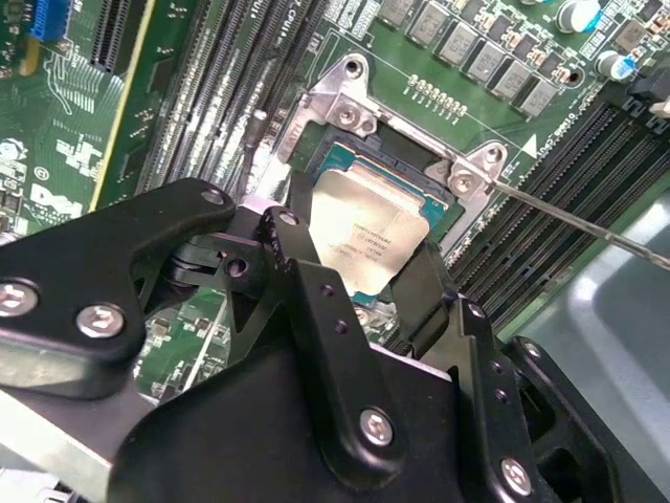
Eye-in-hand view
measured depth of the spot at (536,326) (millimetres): 178
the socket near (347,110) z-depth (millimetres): 131
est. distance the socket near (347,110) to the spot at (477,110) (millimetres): 44
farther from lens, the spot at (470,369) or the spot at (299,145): spot at (299,145)
